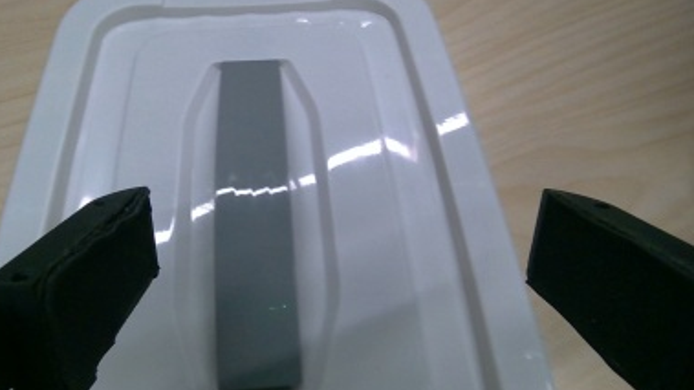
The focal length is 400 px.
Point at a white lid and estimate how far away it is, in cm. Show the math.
Position in the image: (147, 129)
Edge pixels: (11, 184), (493, 184)
Apparent size = 493 - 11 = 482 px
Physical size: about 17.6 cm
Depth = focal length * physical size / apparent size = 400 * 17.6 / 482 = 14.6 cm
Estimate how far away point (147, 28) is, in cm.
18.3
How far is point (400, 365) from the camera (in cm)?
12.9
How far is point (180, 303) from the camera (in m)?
0.14
